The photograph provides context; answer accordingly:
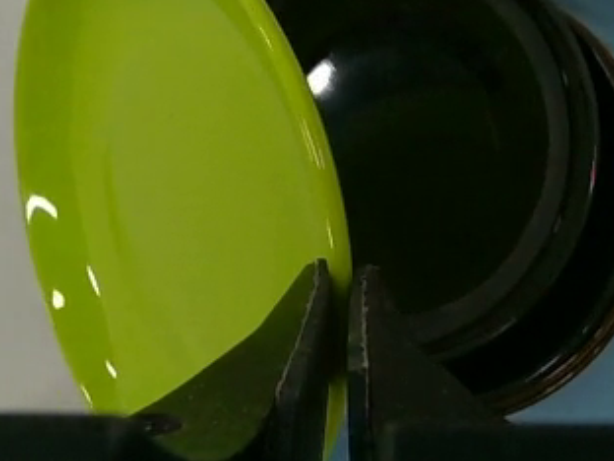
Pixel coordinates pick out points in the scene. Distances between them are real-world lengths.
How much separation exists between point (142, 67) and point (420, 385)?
13.9cm

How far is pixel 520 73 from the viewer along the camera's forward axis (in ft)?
0.780

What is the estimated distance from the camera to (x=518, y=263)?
23.5cm

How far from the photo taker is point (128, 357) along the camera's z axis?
0.227 meters

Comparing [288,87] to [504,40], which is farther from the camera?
[504,40]

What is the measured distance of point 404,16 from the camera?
0.860 ft

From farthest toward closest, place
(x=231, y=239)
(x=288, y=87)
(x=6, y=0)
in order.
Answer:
(x=6, y=0), (x=231, y=239), (x=288, y=87)

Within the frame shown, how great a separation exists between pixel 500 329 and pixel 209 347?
0.317 feet

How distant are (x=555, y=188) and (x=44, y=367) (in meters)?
0.227

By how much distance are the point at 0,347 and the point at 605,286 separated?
0.763ft

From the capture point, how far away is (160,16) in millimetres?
189

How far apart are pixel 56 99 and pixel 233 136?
0.272 ft

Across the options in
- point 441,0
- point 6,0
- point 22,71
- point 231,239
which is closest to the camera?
point 231,239

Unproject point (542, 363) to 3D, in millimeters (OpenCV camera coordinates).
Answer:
(74, 41, 237)

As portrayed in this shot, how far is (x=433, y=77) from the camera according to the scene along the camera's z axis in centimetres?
25.8

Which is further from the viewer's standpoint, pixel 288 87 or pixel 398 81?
pixel 398 81

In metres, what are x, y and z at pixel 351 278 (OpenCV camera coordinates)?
(0.008, 0.008, 0.138)

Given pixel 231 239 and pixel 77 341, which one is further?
pixel 77 341

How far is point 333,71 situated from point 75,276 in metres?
0.113

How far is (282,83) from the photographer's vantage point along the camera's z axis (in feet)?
0.464

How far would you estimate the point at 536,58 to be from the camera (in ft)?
0.769

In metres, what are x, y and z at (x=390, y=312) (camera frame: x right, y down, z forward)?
(0.013, 0.012, 0.116)

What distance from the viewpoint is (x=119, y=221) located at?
22.5 cm
